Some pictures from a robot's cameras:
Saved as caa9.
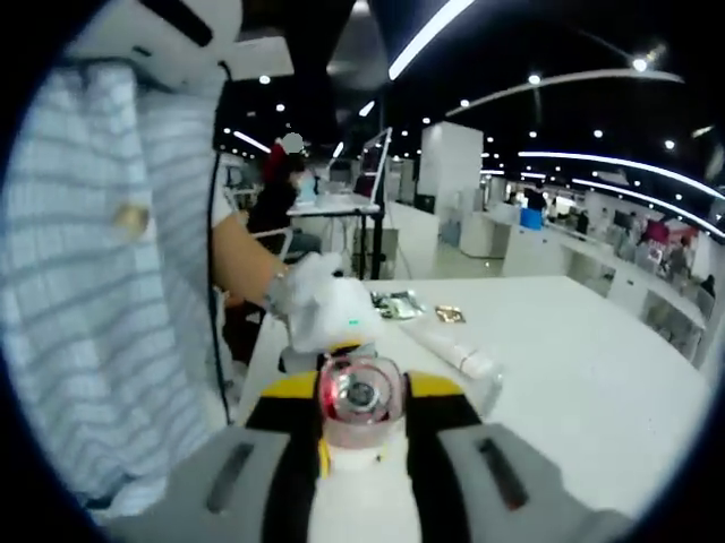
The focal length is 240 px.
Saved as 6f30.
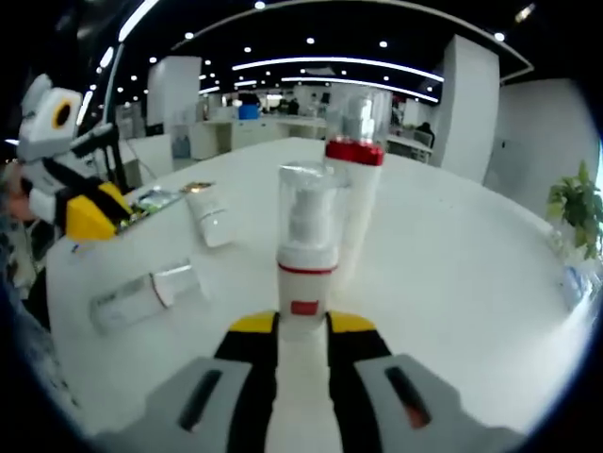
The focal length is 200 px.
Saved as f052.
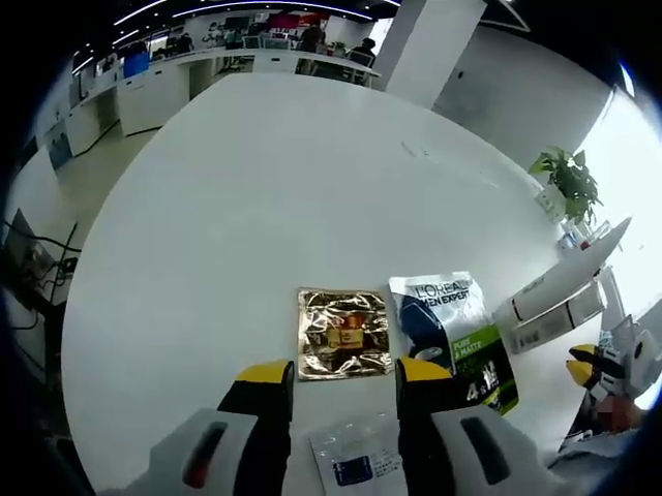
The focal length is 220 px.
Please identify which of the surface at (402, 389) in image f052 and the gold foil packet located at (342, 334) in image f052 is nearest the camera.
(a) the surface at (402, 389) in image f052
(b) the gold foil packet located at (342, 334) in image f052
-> (a)
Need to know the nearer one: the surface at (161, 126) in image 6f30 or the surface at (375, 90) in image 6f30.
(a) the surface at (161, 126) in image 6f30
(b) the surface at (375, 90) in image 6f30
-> (b)
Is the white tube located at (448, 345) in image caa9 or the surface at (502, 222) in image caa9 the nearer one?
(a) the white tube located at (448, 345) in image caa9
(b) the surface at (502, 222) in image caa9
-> (a)
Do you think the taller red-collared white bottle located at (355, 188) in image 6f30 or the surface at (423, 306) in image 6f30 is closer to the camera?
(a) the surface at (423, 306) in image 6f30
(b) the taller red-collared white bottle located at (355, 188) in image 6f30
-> (b)
